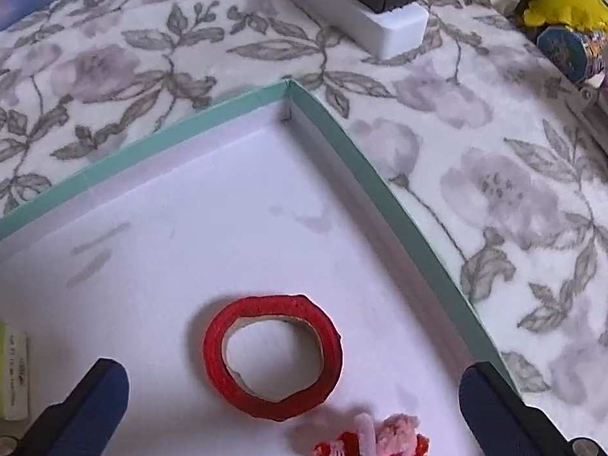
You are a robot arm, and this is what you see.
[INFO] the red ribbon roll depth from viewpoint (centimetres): 16.1
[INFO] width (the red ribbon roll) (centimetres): 5.6
